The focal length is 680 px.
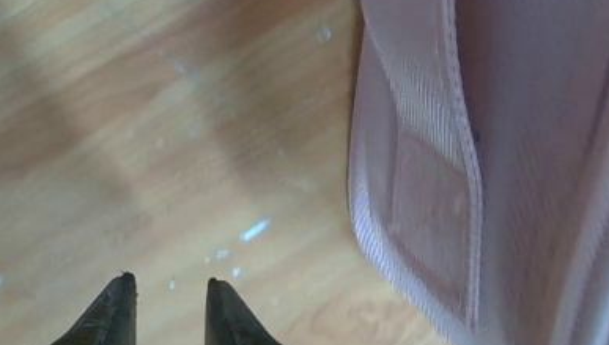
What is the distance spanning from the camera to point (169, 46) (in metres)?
0.158

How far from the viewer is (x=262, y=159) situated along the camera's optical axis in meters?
0.178

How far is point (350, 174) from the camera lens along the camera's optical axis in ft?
0.614

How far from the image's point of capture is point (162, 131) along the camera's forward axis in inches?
6.52

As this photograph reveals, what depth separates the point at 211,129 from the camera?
0.557ft

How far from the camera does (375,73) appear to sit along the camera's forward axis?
16.9 cm

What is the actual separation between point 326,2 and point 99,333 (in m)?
0.100

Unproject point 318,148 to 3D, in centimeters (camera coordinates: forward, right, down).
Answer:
(18.3, 0.3, -0.6)

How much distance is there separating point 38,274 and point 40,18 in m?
0.066

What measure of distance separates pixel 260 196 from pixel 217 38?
0.144ft

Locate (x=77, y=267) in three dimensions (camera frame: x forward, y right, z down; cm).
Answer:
(17.1, -6.0, 2.5)

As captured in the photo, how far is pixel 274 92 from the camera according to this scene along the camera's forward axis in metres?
0.172

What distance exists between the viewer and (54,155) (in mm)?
158

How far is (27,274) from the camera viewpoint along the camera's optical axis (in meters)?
0.167

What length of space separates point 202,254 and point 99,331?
0.266ft

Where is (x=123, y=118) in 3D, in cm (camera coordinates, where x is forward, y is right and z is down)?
(16.1, -4.4, -1.3)

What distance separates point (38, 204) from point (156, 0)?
0.188 ft
